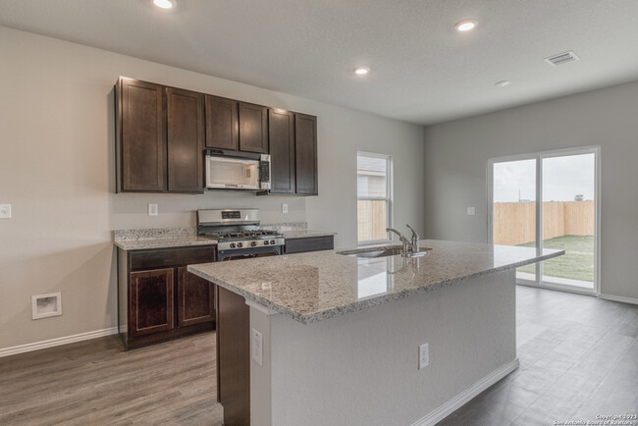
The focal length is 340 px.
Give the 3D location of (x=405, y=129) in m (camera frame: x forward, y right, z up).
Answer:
(6.00, 1.54, 1.49)

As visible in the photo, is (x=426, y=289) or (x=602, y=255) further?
(x=602, y=255)

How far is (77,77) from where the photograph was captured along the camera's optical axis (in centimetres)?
302

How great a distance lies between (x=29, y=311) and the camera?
2830 millimetres

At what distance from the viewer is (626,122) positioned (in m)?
4.07

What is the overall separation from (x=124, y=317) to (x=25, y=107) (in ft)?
6.40

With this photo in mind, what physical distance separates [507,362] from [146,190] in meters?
3.22

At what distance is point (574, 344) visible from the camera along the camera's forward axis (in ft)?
9.29

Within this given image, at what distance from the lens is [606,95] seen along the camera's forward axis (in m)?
4.22

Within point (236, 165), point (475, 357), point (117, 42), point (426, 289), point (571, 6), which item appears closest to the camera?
point (426, 289)

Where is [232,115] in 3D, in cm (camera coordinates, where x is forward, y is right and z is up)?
(357, -92, 103)

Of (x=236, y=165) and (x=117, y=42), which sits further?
(x=236, y=165)

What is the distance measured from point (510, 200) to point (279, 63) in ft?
13.2

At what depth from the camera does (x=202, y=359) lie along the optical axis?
2.61 metres

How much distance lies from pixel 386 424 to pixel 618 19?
11.2ft

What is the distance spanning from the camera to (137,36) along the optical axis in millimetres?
2879

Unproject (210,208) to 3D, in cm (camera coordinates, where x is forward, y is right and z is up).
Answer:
(374, -120, 5)

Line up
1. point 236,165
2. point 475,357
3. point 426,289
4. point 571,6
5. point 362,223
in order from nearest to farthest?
point 426,289 < point 475,357 < point 571,6 < point 236,165 < point 362,223

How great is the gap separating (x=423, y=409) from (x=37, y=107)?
366 centimetres

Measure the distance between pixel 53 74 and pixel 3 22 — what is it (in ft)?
1.45

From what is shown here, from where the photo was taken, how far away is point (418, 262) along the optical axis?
5.96ft

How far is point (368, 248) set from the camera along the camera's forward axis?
2.45 m

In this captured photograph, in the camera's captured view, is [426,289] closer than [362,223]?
Yes
